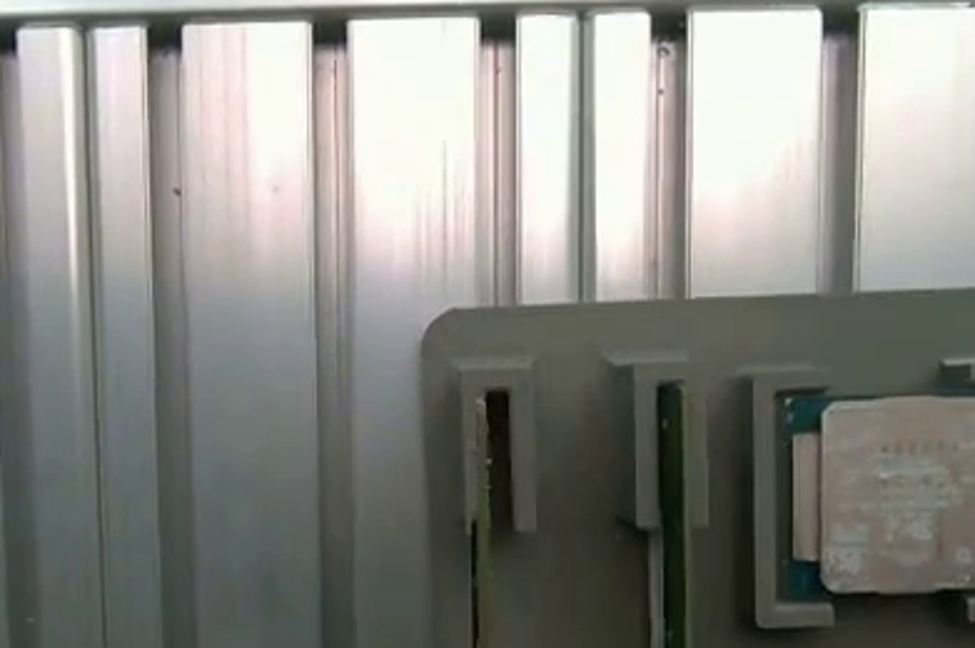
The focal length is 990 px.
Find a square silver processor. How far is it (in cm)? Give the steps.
Position in the image: (911, 497)
Edge pixels: (915, 397), (915, 591)
Apparent span = 591 − 397 = 194 px
True span ≈ 4.2 cm
Distance from the camera = focal length × true span / apparent span = 990 × 4.2 / 194 = 21.4 cm
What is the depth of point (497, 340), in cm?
22.5
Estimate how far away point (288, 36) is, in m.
0.230
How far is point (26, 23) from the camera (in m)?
0.234
